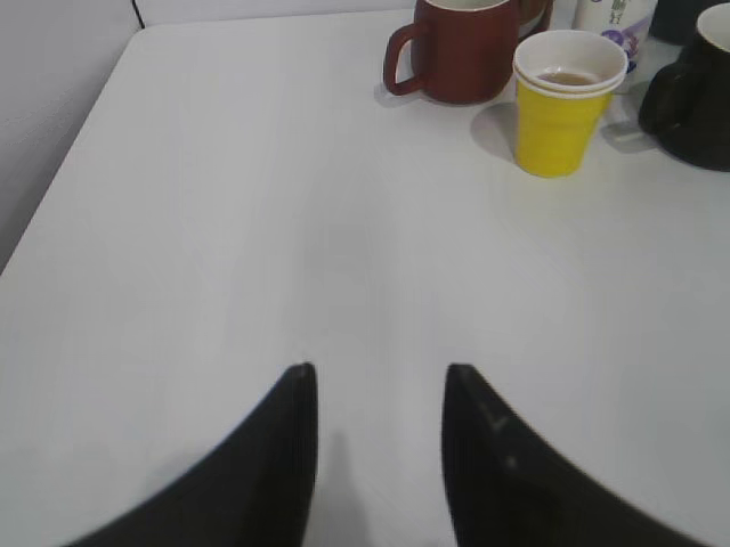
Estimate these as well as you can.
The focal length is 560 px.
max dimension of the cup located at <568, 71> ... 9.6cm
